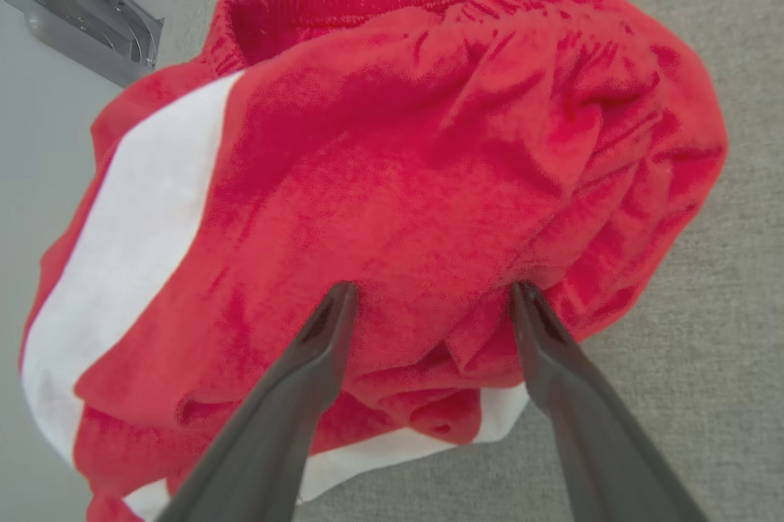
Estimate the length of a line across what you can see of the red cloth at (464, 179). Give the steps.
Real size ≈ 20.2 cm
Endpoints: (26, 331), (714, 94)
Size in the image = sqrt((714 - 26)^2 + (331 - 94)^2) = 728 px
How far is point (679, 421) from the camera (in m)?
0.103
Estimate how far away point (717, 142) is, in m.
0.092
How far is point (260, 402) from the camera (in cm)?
6.8
